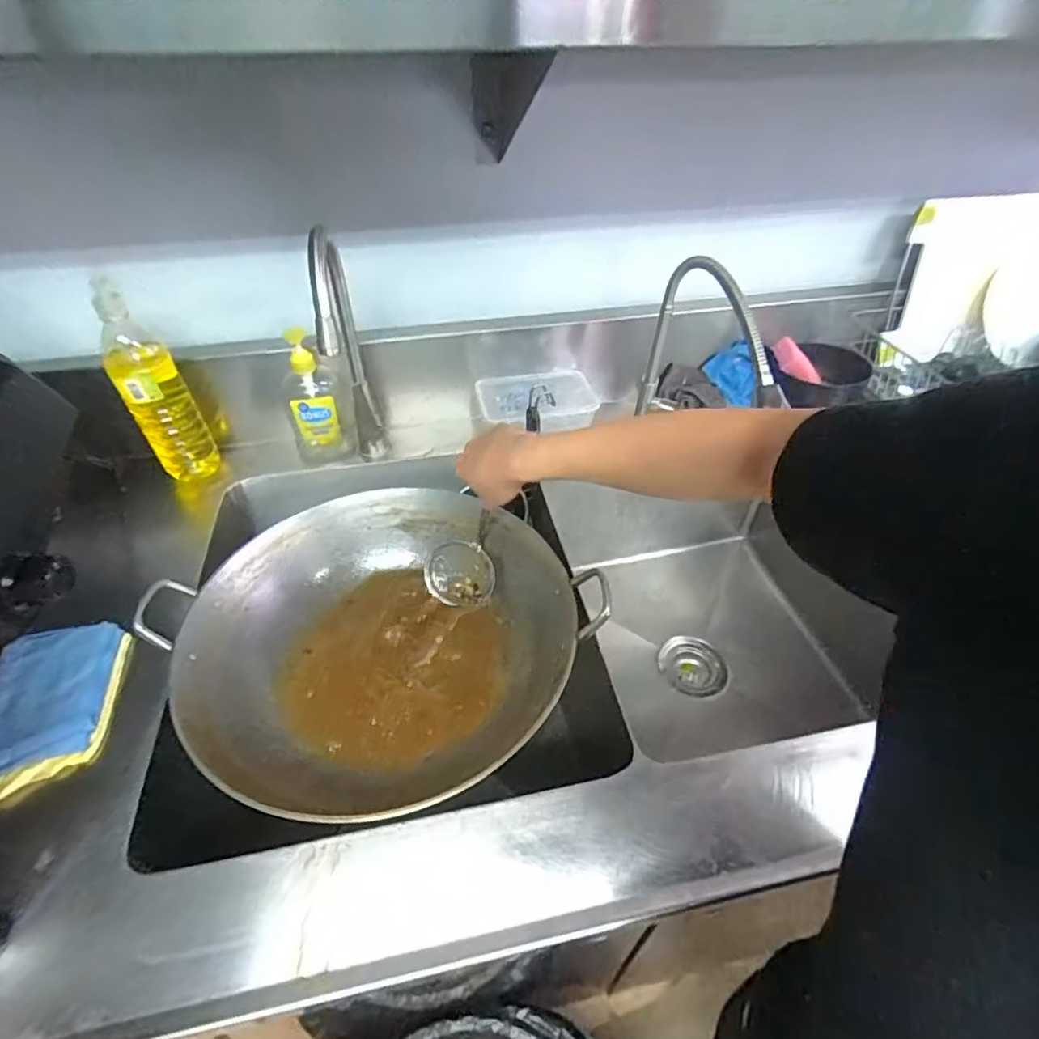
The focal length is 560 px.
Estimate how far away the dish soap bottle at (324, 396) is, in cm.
80.3
